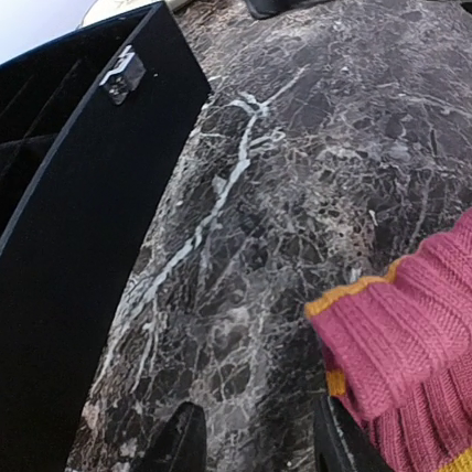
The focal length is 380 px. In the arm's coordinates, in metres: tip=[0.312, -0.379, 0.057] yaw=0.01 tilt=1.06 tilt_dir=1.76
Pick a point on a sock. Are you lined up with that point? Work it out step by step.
Sock: at (452, 407)
Spot straight below the gripper: (296, 423)
Error right in the picture ≈ 0.057 m
Error up in the picture ≈ -0.003 m
Picture right, in the arm's axes = (cos(yaw), sin(yaw)) = (cos(0.01), sin(0.01)) = (1.000, 0.010)
Picture up, in the arm's axes = (-sin(yaw), cos(yaw)) = (-0.010, 1.000)
Move = error right × picture right + error up × picture up = 0.057 × (1.000, 0.010) + (-0.003) × (-0.010, 1.000) = (0.057, -0.002) m
Target = tip + move = (0.312, -0.379) + (0.057, -0.002) = (0.369, -0.381) m
Length of the move = √(0.057² + (-0.002)²) = 0.057 m
Lined up (within 0.02 m)? 0.057 ≥ 0.02, so no
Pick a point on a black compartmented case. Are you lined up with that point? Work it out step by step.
Black compartmented case: at (38, 178)
Spot straight below the gripper: (296, 423)
Error right in the picture ≈ -0.083 m
Error up in the picture ≈ 0.083 m
Picture right, in the arm's axes = (cos(yaw), sin(yaw)) = (cos(0.01), sin(0.01)) = (1.000, 0.010)
Picture up, in the arm's axes = (-sin(yaw), cos(yaw)) = (-0.010, 1.000)
Move = error right × picture right + error up × picture up = -0.083 × (1.000, 0.010) + 0.083 × (-0.010, 1.000) = (-0.084, 0.082) m
Target = tip + move = (0.312, -0.379) + (-0.084, 0.082) = (0.228, -0.297) m
Length of the move = √((-0.084)² + 0.082²) = 0.117 m
Lined up (within 0.02 m)? 0.117 ≥ 0.02, so no
